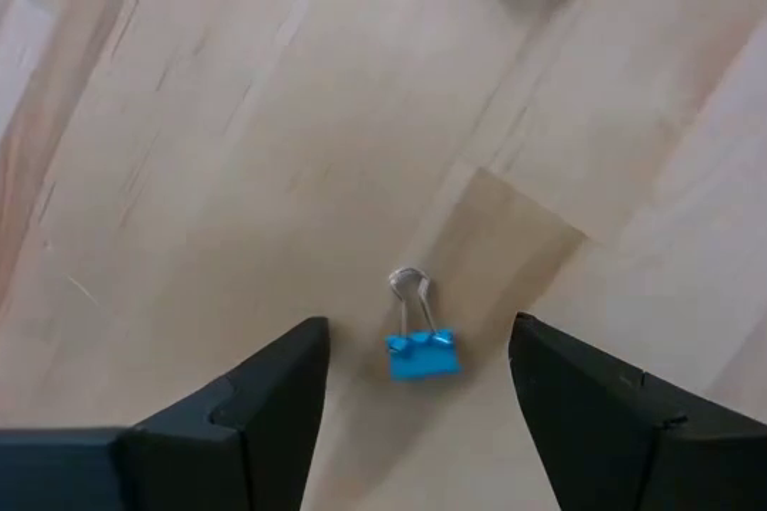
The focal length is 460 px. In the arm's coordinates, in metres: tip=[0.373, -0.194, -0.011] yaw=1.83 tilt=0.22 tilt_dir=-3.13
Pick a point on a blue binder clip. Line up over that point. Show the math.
Blue binder clip: pixel (421, 345)
Spot straight below the gripper: (424, 339)
Error right in the picture ≈ -0.001 m
Error up in the picture ≈ -0.001 m
Picture right, in the arm's axes = (cos(yaw), sin(yaw)) = (cos(1.83), sin(1.83)) = (-0.256, 0.967)
Picture up, in the arm's axes = (-sin(yaw), cos(yaw)) = (-0.967, -0.256)
Move = error right × picture right + error up × picture up = -0.001 × (-0.256, 0.967) + (-0.001) × (-0.967, -0.256) = (0.001, -0.001) m
Target = tip + move = (0.373, -0.194) + (0.001, -0.001) = (0.374, -0.195) m
Distance to move = √(0.001² + (-0.001)²) = 0.001 m
Lined up to begin with (within 0.02 m)? 0.001 < 0.02, so yes
